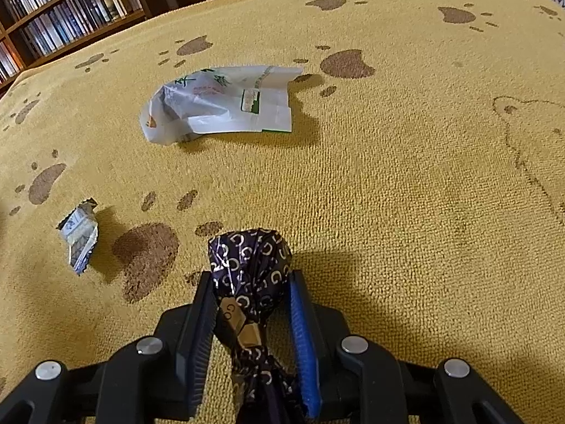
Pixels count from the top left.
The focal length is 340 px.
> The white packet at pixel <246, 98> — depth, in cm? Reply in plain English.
That's 19.0 centimeters.
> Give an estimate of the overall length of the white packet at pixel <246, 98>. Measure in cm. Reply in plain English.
That's around 9.2 centimeters.
